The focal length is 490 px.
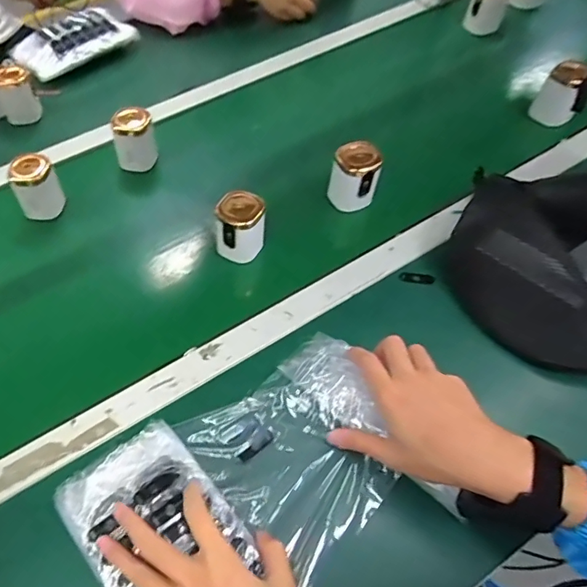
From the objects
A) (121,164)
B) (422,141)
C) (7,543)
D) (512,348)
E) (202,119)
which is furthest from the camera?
(422,141)

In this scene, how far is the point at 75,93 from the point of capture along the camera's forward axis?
0.87 m

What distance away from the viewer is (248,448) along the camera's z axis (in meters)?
0.48

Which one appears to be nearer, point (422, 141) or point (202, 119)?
point (202, 119)

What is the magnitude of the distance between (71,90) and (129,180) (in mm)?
287

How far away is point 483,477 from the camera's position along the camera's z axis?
40.9 centimetres

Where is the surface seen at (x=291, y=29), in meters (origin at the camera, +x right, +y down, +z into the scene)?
(-0.012, -0.541, 1.050)

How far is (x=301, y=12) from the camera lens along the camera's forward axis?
1.02 meters

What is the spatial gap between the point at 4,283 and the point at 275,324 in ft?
1.31

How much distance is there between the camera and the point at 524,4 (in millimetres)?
1073

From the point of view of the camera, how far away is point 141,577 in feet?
1.18

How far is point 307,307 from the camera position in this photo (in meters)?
0.61

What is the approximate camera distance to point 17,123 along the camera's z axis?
2.557ft

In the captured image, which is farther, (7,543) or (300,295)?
(300,295)

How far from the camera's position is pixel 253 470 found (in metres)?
0.47

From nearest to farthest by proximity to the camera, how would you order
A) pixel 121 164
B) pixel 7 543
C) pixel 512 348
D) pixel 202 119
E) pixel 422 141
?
1. pixel 7 543
2. pixel 512 348
3. pixel 121 164
4. pixel 202 119
5. pixel 422 141

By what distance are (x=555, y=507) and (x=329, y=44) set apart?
782 millimetres

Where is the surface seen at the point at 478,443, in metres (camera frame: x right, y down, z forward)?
(0.145, 0.122, 0.415)

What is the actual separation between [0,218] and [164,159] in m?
0.26

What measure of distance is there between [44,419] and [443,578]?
19.26 inches

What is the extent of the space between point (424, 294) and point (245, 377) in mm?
258

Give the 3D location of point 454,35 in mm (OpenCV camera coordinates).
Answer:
(283, -468, 983)
